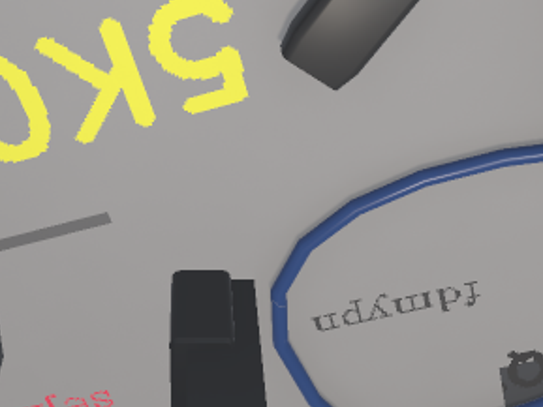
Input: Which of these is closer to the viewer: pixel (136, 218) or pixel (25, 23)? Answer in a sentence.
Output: Pixel (25, 23) is nearer the lens.
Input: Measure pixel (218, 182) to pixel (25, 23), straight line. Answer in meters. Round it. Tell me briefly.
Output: Roughly 0.06 m.
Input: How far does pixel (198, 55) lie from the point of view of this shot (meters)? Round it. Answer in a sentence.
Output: I'd estimate 0.22 m.
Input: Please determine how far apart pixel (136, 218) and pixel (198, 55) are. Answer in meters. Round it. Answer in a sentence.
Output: They're about 0.05 m apart.
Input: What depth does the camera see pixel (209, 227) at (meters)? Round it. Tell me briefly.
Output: Maybe 0.24 m.
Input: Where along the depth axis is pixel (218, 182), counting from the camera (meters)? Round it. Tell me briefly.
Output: 0.24 m or so.
